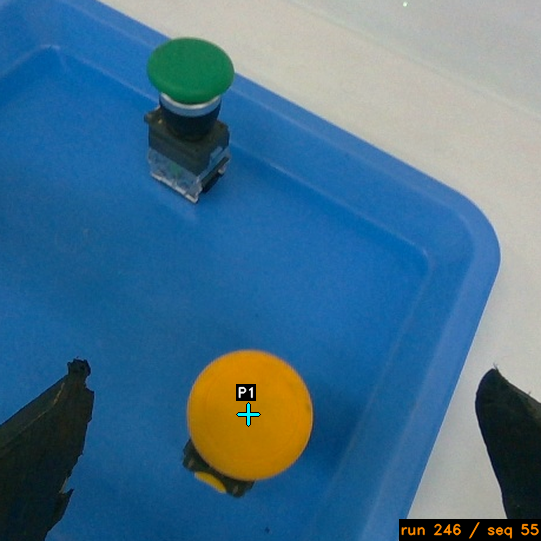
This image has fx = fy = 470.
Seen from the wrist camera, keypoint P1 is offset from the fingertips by 0.3 in left.
